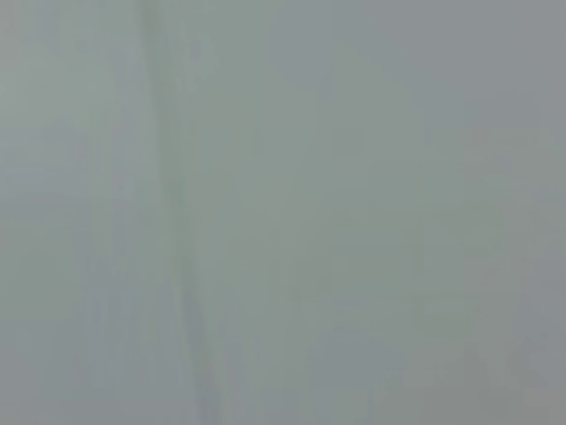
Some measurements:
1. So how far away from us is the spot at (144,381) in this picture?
I'd say 947 mm.
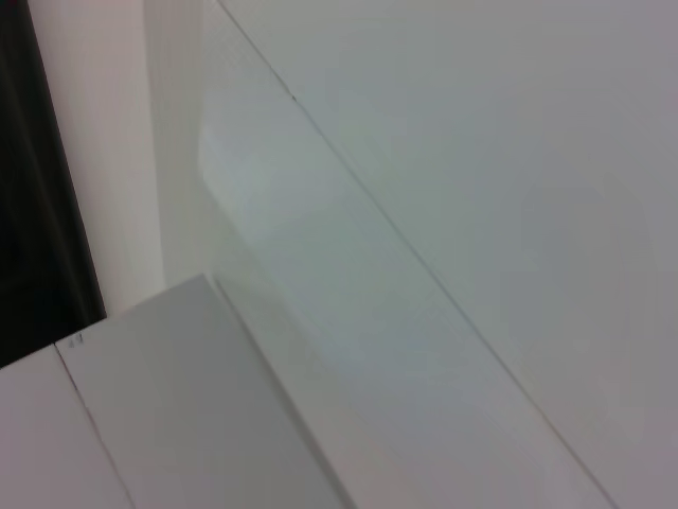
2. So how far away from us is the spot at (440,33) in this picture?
I'd say 556 mm.
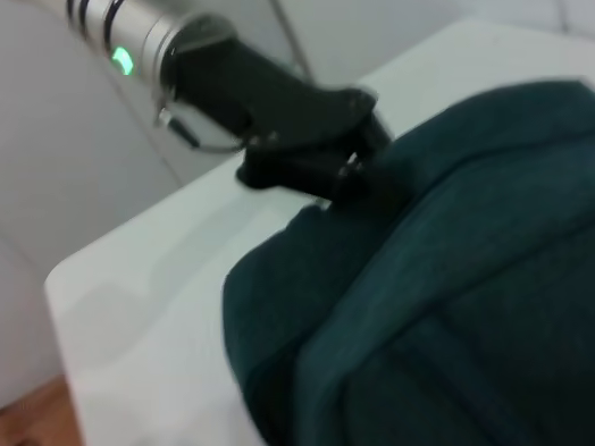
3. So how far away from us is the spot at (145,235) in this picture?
I'd say 721 mm.
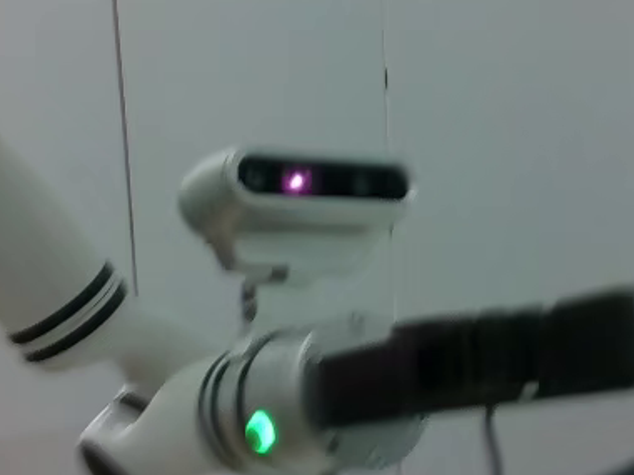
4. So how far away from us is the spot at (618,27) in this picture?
I'd say 1292 mm.
